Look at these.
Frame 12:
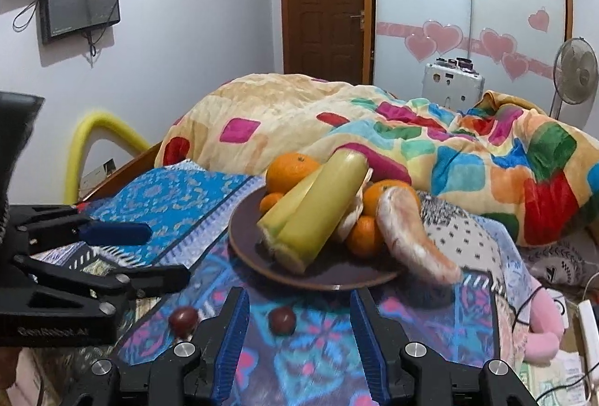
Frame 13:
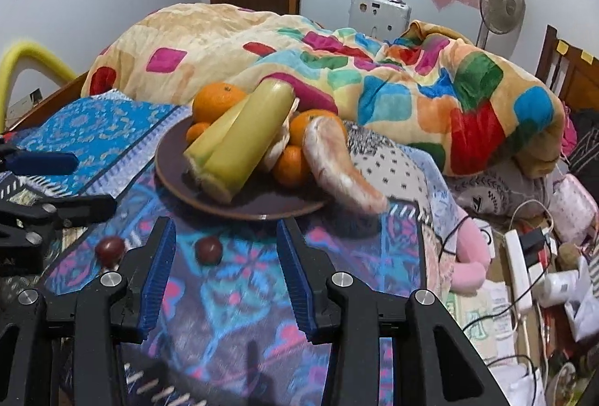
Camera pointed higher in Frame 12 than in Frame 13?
yes

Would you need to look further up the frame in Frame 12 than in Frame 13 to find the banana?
no

